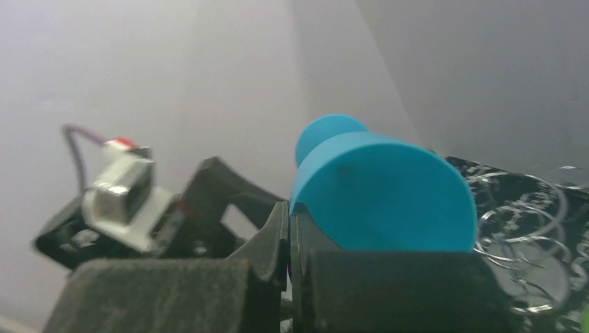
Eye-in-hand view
Report the depth value at the surface at (98, 23). Answer in a sentence.
Answer:
The estimated depth of the surface at (98, 23) from the camera is 52.9 centimetres.
What depth does the camera see the surface at (33, 134) at? Answer in a sentence.
Answer:
From the viewpoint of this photo, the surface at (33, 134) is 53.2 centimetres away.
what is distance of the surface at (474, 44) to the camera
Answer in a sentence.
Answer:
The depth of the surface at (474, 44) is 57.9 centimetres.
Find the real distance, not the image one, between the surface at (540, 311) and the surface at (474, 44). Answer in a sentence.
Answer:
The straight-line distance between the surface at (540, 311) and the surface at (474, 44) is 50.0 centimetres.
